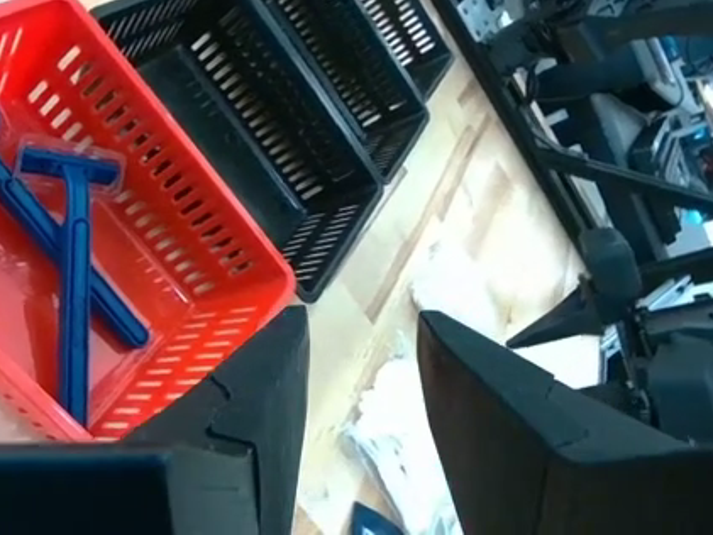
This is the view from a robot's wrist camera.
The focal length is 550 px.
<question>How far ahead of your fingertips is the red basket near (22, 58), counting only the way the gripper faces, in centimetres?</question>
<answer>Approx. 12.6 centimetres.</answer>
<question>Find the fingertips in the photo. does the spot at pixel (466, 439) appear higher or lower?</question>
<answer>The spot at pixel (466, 439) is lower in the photo.</answer>
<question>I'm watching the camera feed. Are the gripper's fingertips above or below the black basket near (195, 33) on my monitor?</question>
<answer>In the photo, the gripper's fingertips are below the black basket near (195, 33).</answer>
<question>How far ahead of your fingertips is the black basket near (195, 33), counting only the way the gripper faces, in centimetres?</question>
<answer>Approx. 23.6 centimetres.</answer>
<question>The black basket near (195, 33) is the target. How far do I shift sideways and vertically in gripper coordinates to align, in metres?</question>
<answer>Move the gripper 0.079 metres to the left and 0.058 metres up.</answer>
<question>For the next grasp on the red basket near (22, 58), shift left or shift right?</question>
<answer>I'd say left.</answer>
